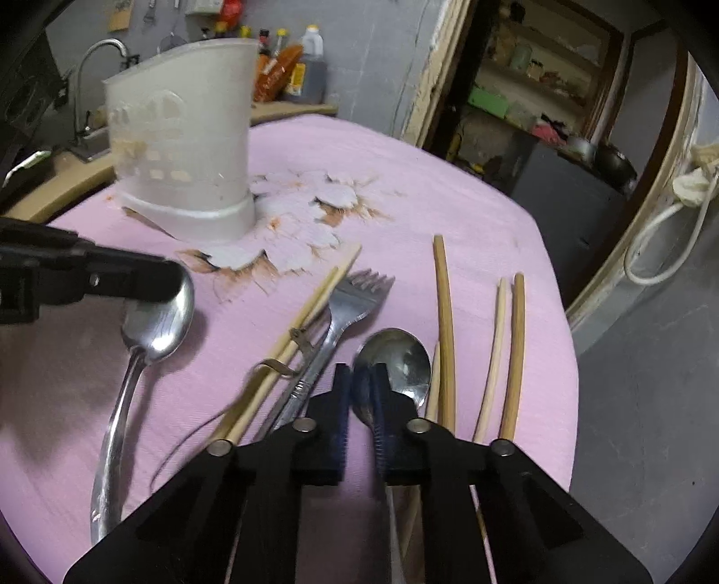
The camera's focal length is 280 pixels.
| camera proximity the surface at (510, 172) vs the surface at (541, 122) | surface at (510, 172) |
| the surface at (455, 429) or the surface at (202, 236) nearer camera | surface at (455, 429) |
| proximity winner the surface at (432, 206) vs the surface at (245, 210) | surface at (245, 210) |
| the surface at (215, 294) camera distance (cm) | 14.0 |
